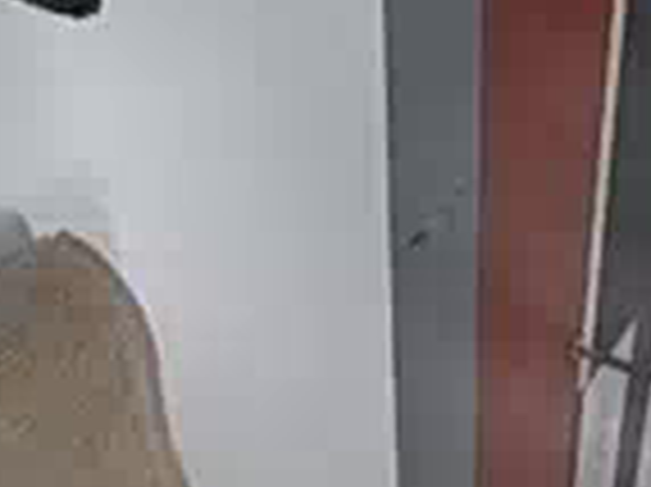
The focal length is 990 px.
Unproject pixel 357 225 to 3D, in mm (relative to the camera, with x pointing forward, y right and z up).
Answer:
(528, 19, 10)

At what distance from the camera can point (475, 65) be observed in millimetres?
2336

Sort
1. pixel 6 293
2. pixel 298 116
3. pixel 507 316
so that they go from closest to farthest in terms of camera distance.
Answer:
pixel 6 293, pixel 298 116, pixel 507 316

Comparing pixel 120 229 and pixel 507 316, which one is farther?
pixel 507 316

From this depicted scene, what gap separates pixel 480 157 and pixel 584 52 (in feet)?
2.117

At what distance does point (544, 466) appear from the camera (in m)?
3.713

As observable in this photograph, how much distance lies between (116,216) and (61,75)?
0.062m

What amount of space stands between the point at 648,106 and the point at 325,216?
11.000 ft

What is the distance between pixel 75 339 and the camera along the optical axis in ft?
1.215

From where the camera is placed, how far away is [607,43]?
3.032 meters

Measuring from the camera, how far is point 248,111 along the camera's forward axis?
43.7 centimetres

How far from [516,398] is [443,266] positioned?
0.946 m

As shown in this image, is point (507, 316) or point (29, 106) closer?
point (29, 106)

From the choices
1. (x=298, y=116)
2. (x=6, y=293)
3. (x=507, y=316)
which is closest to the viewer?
(x=6, y=293)

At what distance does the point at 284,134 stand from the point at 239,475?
17.7 centimetres

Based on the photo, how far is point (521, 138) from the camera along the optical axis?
2.675 metres

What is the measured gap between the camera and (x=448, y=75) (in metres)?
2.239

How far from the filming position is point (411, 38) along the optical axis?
6.761ft

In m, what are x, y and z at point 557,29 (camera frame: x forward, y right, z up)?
(2.667, 0.644, 0.592)

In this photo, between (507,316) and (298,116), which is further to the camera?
(507,316)

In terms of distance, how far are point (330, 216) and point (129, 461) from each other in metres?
0.162

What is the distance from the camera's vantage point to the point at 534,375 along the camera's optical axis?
333.4 cm

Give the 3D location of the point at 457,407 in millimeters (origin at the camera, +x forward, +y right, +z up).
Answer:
(2845, 391, -478)
